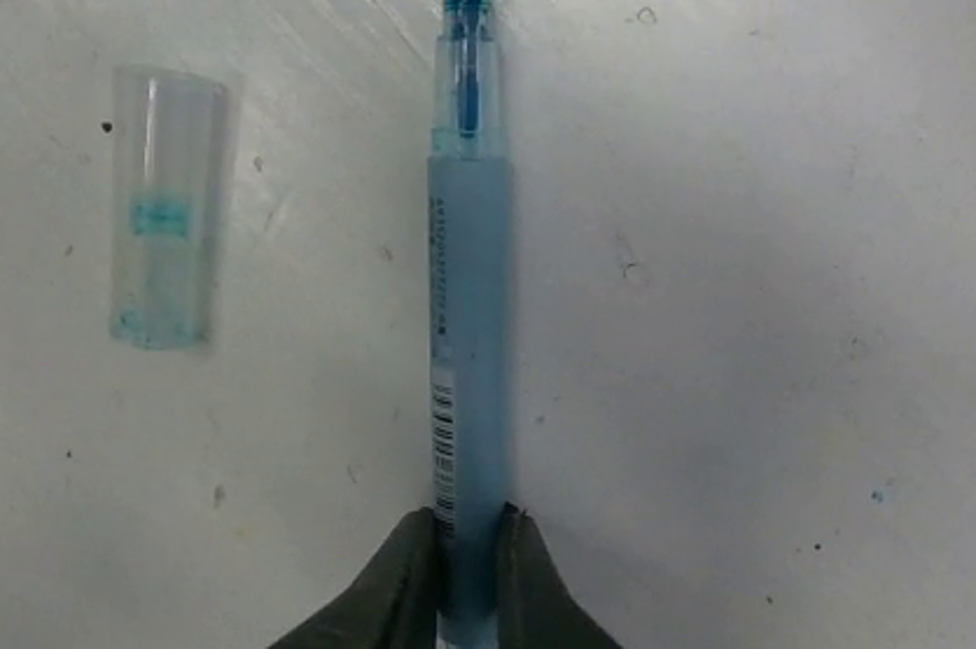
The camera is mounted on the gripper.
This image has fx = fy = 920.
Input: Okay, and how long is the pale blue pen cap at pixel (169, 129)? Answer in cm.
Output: 4.0
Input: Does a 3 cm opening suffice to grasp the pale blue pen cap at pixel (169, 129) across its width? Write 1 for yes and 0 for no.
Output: 1
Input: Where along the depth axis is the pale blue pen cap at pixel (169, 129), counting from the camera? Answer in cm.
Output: 13.0
